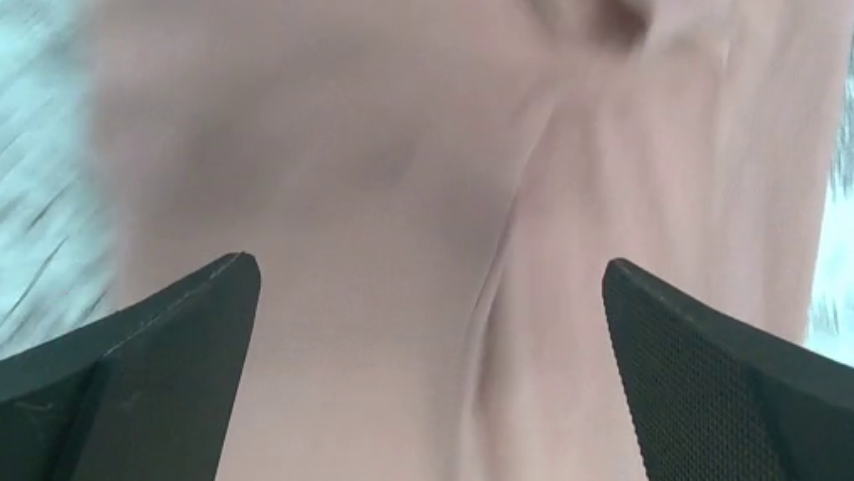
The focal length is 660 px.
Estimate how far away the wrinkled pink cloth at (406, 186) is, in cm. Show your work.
Actual span ~ 21.6 cm
Endpoints: (108, 186), (824, 186)
Apparent span = 824 - 108 = 716 px
Depth = focal length * actual span / apparent span = 660 * 21.6 / 716 = 19.9 cm
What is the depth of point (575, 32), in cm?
18.6
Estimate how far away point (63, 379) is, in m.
0.079
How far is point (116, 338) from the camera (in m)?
0.094
